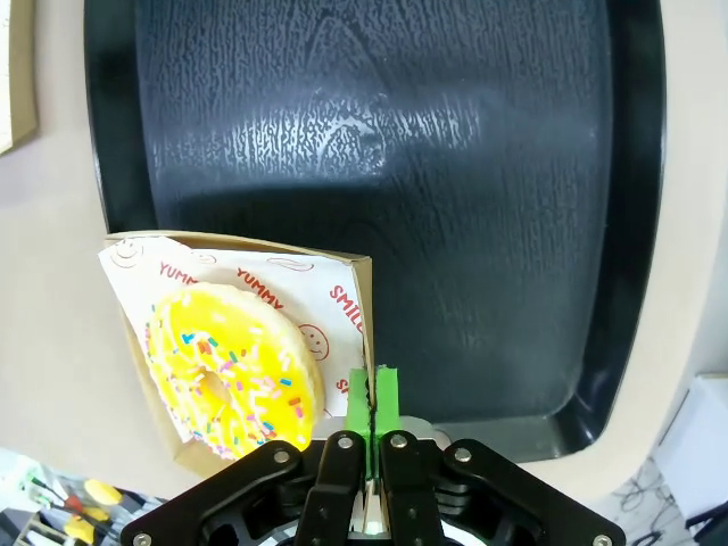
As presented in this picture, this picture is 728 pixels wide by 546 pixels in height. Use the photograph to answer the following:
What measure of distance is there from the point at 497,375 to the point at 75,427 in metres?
0.362

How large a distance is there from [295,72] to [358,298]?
0.381 feet

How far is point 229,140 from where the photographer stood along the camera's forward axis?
0.626 ft

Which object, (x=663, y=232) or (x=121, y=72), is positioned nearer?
(x=121, y=72)

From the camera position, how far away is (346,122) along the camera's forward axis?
0.608ft

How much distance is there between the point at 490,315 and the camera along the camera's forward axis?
222mm

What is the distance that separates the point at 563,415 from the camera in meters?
0.246

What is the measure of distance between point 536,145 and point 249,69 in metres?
0.145

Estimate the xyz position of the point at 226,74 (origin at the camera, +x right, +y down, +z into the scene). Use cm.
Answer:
(-7.0, -10.2, 17.8)

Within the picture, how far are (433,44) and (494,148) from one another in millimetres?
57

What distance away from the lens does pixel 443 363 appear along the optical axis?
23.7 cm

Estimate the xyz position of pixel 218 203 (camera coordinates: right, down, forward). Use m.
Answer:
(-0.079, -0.042, 0.204)

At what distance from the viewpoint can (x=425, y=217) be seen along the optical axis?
0.663ft

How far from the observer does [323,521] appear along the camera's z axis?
0.073 meters

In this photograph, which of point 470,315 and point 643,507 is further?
point 643,507

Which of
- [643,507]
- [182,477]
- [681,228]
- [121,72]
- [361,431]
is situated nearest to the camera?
[361,431]

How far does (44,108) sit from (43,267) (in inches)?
4.43

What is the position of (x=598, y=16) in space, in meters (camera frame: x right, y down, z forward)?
(0.116, -0.134, 0.154)

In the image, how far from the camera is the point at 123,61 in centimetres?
16.9

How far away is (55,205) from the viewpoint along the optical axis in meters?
0.212

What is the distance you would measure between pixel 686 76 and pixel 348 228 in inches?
8.43

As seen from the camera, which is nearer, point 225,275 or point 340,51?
point 225,275

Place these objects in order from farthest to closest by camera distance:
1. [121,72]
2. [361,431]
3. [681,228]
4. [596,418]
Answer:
[596,418] > [681,228] > [121,72] > [361,431]
